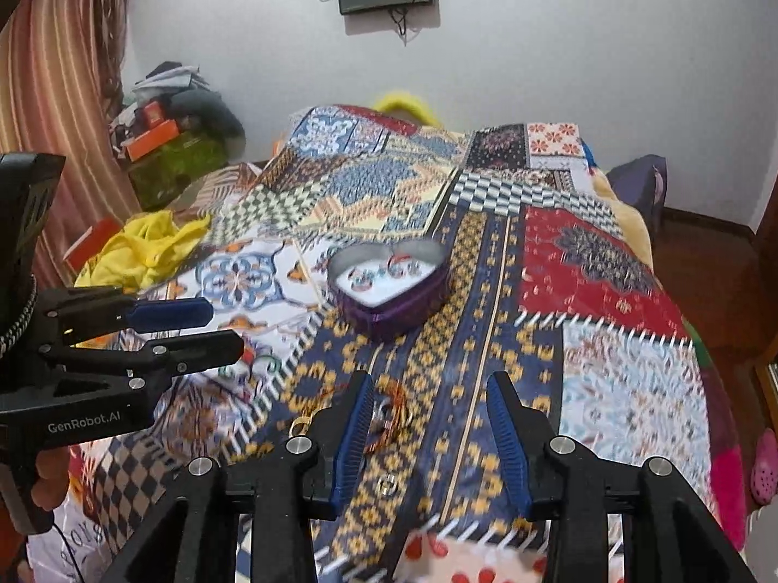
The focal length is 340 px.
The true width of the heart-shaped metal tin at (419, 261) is 8.8 cm.
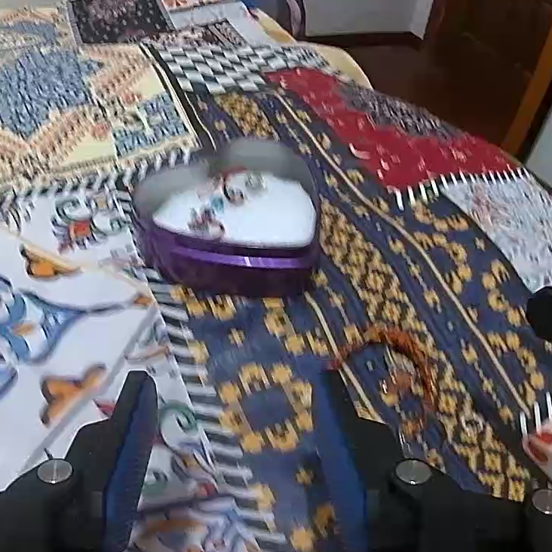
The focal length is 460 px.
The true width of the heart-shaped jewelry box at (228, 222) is 8.8 cm.
